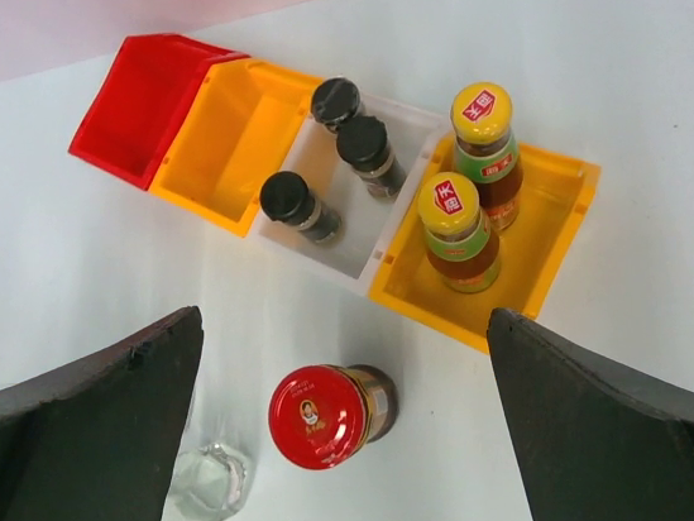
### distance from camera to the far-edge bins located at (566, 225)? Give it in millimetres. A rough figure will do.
351

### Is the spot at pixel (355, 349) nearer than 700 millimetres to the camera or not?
Yes.

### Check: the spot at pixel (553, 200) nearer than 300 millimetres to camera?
No.

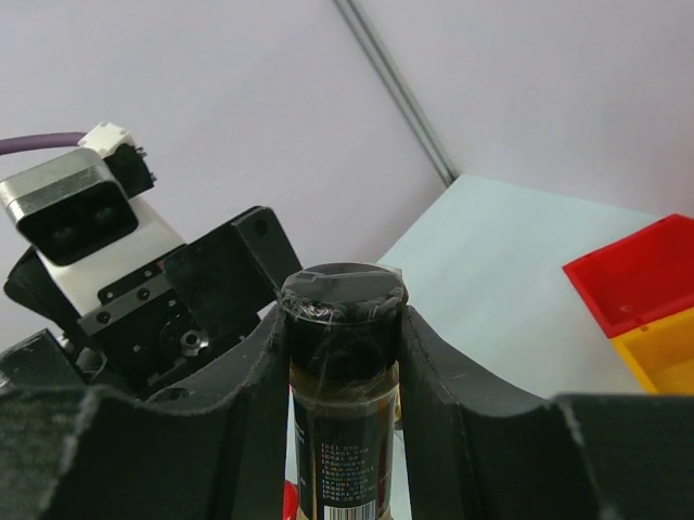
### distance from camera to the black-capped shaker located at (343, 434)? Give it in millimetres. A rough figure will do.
138

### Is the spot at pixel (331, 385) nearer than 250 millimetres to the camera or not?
Yes.

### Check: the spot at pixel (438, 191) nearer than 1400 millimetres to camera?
Yes.

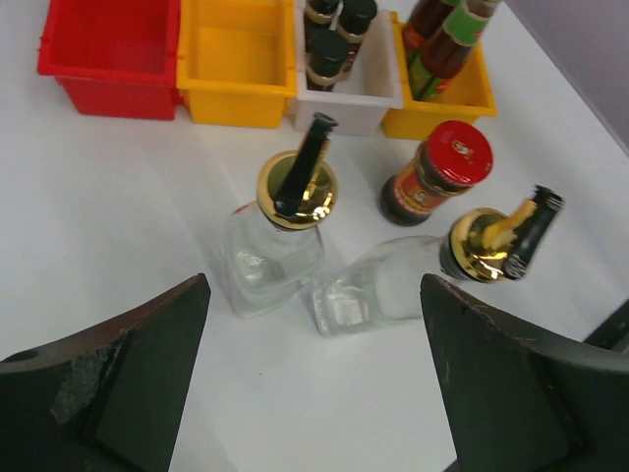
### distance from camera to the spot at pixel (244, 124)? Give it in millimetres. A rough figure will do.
453

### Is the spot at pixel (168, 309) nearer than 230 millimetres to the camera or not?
Yes.

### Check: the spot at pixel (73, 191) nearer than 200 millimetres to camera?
No.

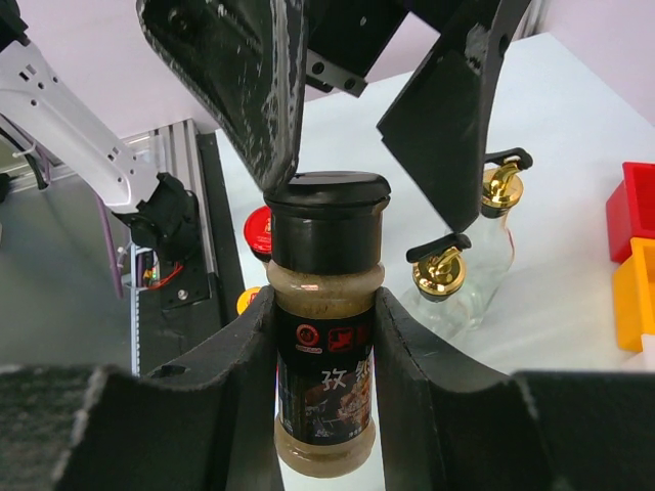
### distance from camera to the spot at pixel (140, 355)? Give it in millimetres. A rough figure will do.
538

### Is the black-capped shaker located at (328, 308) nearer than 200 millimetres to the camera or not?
Yes.

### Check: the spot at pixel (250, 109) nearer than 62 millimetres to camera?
No.

